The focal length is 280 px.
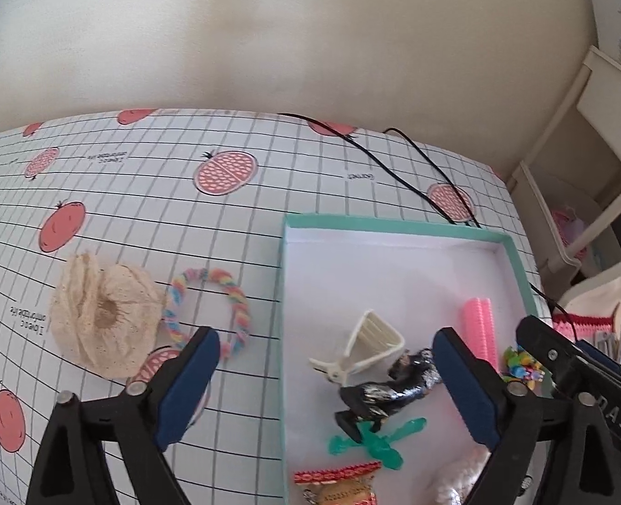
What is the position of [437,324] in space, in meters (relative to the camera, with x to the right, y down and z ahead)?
(0.104, 0.060, 0.211)

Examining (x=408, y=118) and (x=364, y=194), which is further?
(x=408, y=118)

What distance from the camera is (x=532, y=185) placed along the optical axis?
355mm

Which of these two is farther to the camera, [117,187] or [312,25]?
[312,25]

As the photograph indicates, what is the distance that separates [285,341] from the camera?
0.633 feet

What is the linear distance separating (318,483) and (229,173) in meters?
0.280

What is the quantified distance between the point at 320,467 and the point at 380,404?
6.7 centimetres

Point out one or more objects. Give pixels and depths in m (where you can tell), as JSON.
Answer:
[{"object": "dark figurine", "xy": [387, 389], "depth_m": 0.140}, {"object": "counter", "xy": [141, 193], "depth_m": 0.249}, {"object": "rainbow hair tie", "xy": [206, 304]}]

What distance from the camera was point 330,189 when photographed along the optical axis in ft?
0.924

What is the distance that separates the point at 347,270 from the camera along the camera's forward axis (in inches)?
9.00

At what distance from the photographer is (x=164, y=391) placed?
0.067 meters

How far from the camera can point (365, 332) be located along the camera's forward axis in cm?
16.0

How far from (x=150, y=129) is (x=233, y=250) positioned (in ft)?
0.759

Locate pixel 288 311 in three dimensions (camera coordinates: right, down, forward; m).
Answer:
(-0.017, 0.043, 0.205)

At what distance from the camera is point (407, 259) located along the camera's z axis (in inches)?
9.48

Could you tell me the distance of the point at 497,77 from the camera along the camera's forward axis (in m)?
0.296

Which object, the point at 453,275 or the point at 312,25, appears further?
the point at 312,25

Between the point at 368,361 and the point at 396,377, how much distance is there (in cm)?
2.3
